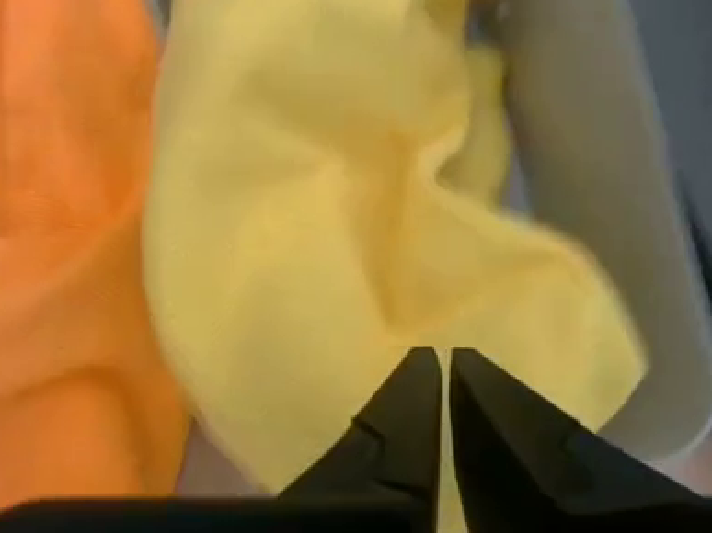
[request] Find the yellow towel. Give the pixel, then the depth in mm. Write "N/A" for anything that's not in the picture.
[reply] <350, 249>, 147 millimetres
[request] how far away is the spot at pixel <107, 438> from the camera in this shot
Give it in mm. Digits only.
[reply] 191
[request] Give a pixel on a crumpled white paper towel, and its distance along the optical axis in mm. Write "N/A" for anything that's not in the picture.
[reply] N/A
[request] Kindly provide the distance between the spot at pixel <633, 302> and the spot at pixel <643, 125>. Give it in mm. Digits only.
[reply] 55
